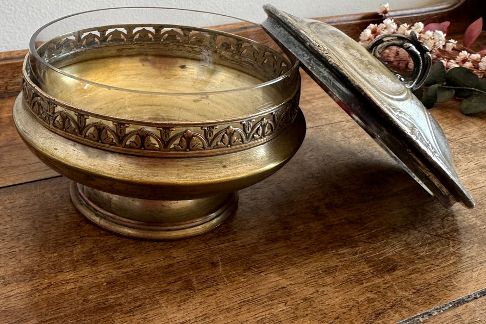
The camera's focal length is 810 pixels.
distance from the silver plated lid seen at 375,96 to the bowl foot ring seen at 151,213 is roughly 4.9 inches
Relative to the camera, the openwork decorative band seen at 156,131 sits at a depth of 14.2 inches.
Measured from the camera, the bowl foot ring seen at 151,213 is 15.9 inches away.
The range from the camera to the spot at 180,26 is 19.0 inches.
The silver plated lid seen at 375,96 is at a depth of 15.1 inches.
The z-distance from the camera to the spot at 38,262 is 15.1 inches.
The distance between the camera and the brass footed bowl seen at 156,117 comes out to 15.7 inches.
